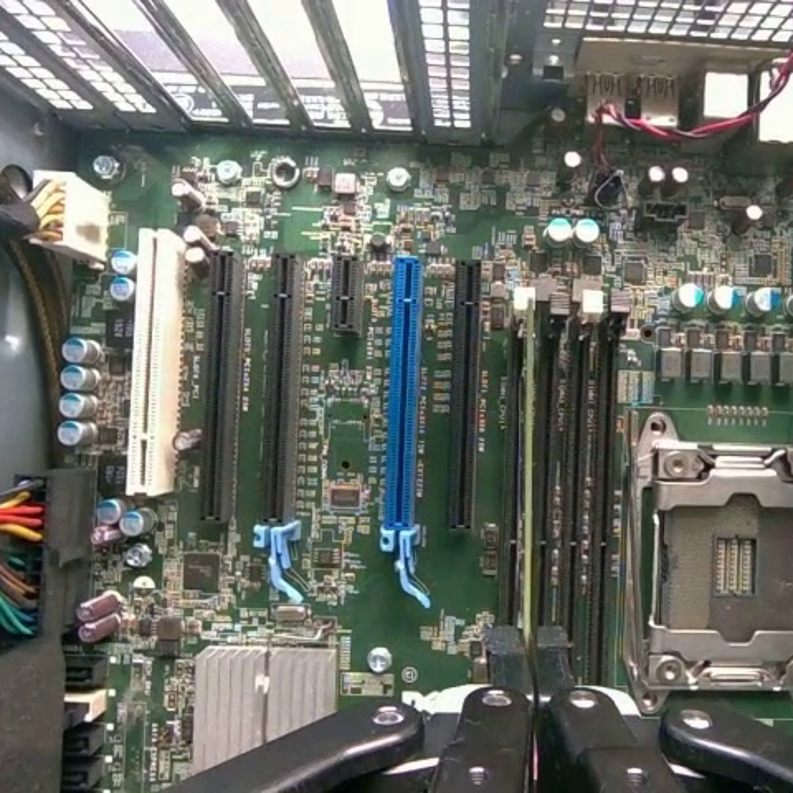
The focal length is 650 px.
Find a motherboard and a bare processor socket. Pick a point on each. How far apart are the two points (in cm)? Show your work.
Motherboard: at (349, 479), depth ~ 22.4 cm
Bare processor socket: at (729, 560), depth ~ 22.6 cm
Gap in the image plane ~ 13.5 cm
Depth gap = 22.6 - 22.4 = 0.2 cm
Total distance = sqrt(gap in the image plane**2 + depth gap**2) = sqrt(13.5**2 + 0.2**2) = 13.5 cm
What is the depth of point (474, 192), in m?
0.228
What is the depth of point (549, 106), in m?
0.226
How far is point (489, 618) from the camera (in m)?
0.224
